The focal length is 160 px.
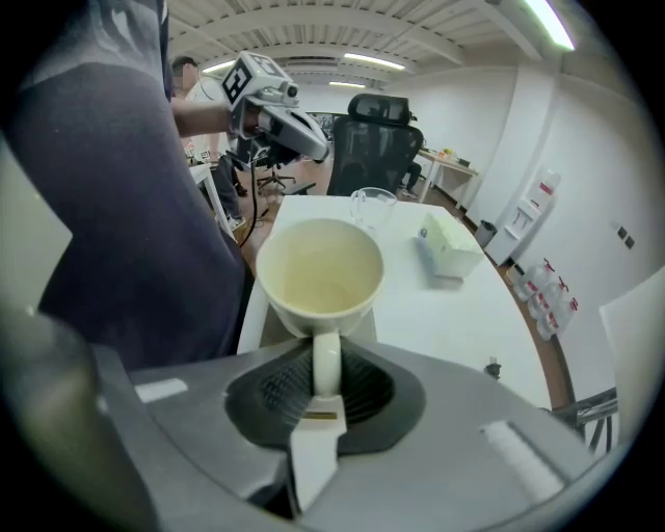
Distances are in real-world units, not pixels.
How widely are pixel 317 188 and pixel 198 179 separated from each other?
5.771 feet

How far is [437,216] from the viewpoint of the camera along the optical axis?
0.31 metres

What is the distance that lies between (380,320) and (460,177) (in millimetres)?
3482

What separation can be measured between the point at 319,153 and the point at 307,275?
15.7 centimetres

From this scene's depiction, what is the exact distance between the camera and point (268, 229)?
1655 mm

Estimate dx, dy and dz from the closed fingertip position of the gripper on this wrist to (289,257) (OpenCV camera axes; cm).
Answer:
(-2.7, -5.5, 2.5)

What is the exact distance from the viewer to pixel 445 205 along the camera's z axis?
94.62 inches

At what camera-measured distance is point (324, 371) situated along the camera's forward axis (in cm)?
8.7

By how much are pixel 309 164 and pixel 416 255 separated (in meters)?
3.64

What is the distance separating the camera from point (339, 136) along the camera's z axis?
0.79 meters

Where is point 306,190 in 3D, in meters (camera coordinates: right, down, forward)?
(-0.134, -0.413, 0.883)

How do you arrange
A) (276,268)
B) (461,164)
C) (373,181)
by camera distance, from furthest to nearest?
1. (461,164)
2. (373,181)
3. (276,268)

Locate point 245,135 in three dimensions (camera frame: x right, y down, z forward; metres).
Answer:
(-0.120, -0.180, 0.175)

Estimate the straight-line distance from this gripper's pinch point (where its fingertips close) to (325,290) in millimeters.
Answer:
47

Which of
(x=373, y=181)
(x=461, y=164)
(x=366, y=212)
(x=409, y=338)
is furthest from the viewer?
(x=461, y=164)

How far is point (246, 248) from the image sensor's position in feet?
4.71

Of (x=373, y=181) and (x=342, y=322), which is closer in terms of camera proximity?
(x=342, y=322)

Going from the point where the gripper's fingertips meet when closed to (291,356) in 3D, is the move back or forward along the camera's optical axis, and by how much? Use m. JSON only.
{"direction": "back", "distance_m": 0.029}

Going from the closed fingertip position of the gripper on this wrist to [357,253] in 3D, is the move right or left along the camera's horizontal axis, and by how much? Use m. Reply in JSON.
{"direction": "right", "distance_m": 0.032}

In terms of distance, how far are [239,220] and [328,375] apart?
197.7 centimetres

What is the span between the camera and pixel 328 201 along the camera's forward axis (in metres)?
0.47

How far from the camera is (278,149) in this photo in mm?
221

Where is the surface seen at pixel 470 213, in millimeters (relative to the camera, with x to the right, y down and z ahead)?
(2307, -757, 1982)

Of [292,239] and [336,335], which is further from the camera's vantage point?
[292,239]

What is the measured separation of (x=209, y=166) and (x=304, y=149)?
119.7 cm

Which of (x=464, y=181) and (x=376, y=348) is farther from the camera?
(x=464, y=181)

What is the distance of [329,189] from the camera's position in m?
1.00
